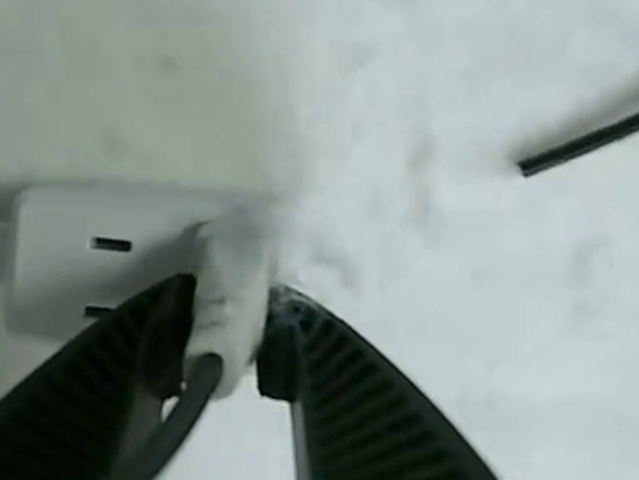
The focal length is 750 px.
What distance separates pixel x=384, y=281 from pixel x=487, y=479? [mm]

47 mm

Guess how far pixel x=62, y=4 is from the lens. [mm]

119 mm

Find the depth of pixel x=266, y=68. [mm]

124 mm

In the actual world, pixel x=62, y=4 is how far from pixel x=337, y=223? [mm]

59 mm

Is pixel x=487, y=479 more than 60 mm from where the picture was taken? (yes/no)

Yes

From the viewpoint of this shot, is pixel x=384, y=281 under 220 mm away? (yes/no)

Yes

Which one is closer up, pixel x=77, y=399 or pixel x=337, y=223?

Pixel x=77, y=399

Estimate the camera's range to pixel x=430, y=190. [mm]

130 mm

